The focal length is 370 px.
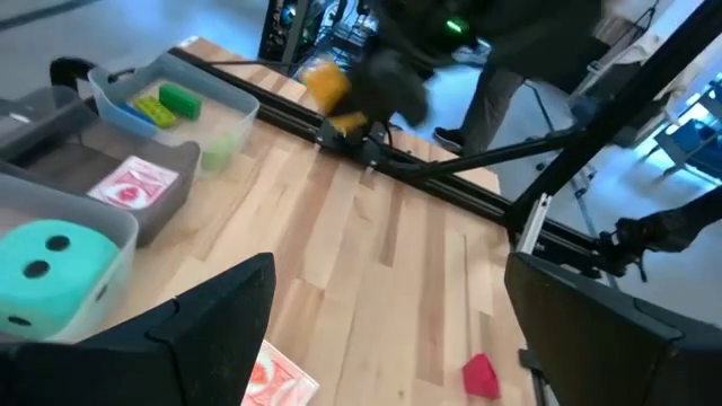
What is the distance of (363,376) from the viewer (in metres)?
0.43

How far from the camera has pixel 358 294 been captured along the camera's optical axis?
501 millimetres

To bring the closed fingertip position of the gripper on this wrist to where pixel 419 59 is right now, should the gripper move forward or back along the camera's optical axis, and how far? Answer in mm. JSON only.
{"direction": "forward", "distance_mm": 186}

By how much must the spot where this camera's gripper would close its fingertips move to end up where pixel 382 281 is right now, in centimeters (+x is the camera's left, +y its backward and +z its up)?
(-1.8, -42.3, -9.0)

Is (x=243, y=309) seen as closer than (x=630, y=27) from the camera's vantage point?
Yes

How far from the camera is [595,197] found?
2.92 meters

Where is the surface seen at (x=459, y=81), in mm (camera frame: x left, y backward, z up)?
(-941, -3561, 1218)

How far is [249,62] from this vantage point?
803mm

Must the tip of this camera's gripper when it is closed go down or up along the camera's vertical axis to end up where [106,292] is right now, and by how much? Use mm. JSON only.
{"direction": "down", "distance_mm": 62}

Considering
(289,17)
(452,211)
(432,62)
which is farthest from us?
(289,17)

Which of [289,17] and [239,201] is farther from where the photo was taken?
[289,17]

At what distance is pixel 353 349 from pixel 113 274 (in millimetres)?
270

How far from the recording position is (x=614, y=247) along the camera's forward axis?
75.2cm

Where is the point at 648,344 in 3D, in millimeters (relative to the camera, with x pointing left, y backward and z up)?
(-48, -61, -23)

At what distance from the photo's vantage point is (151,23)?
92.25 inches

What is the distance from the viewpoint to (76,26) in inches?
80.06

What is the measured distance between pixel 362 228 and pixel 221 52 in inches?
20.56

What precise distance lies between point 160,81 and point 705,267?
154.85 inches

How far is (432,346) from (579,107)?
3.09 metres

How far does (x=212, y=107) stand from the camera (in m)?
0.65

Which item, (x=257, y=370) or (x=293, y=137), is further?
(x=293, y=137)

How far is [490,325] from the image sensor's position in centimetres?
55.4

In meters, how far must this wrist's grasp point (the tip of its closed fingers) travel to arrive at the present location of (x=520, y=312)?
0.04

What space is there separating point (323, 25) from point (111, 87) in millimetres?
2440

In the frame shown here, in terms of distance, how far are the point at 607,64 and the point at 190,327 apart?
11.551 feet

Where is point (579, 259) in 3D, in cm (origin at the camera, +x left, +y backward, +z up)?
(-45.2, -76.0, -11.2)

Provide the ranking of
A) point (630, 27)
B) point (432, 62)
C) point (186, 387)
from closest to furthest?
point (186, 387)
point (432, 62)
point (630, 27)
